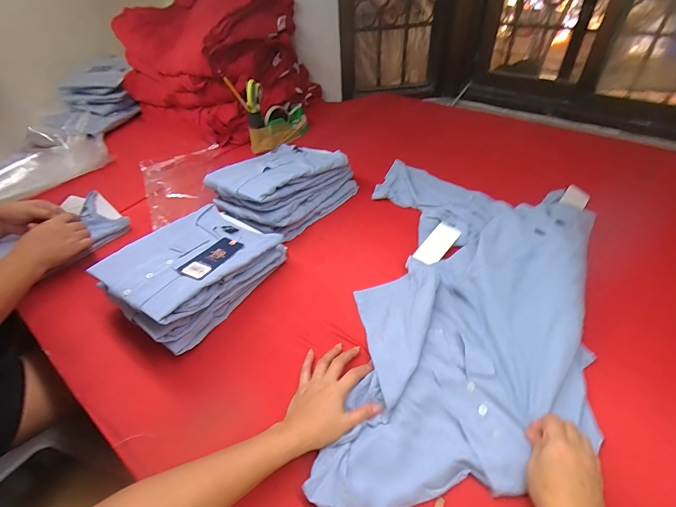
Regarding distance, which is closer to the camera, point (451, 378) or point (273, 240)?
point (451, 378)

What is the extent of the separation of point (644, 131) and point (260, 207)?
1.27 meters

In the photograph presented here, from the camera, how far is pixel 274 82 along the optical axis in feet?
3.54

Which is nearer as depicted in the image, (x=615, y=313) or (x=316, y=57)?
(x=615, y=313)

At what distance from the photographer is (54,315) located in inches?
25.11

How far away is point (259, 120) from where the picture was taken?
3.181 feet

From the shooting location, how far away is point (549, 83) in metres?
1.19

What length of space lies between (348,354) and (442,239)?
0.30 meters

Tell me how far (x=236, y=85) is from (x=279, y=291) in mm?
674

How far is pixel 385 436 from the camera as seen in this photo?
0.44 m

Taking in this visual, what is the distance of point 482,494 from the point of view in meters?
0.40

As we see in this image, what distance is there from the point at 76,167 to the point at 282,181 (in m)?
0.77

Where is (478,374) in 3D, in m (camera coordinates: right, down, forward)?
(0.195, 0.168, 0.475)

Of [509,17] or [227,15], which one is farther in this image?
[509,17]

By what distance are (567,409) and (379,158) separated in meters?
0.70

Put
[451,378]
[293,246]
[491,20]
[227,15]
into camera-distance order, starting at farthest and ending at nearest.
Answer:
[491,20] > [227,15] > [293,246] > [451,378]

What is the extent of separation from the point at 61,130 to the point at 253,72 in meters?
0.68

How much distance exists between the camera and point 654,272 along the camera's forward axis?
60.9 centimetres

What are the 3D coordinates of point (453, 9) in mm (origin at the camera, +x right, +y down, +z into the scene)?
(406, -861, 1210)

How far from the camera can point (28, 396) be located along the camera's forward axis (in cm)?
68.8

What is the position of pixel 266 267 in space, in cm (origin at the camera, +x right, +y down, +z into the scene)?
(-13.4, 2.7, 63.8)

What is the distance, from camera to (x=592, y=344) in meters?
0.56

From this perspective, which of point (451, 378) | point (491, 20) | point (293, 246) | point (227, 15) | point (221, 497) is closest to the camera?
point (221, 497)
